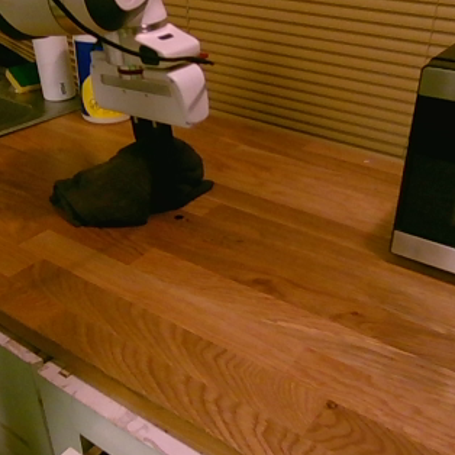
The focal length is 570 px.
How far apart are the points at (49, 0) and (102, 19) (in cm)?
5.7
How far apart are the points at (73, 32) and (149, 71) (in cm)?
10.4
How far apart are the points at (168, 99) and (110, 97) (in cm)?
12.3
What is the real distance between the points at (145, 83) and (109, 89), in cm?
8.0
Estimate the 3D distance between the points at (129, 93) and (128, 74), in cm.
3.9
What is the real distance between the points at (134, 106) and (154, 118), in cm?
3.9
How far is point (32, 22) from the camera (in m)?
0.625
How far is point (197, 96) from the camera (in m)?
0.699
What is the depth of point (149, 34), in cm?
69.1
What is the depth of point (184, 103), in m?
0.690
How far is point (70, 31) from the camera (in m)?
0.628
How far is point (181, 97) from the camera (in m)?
0.688
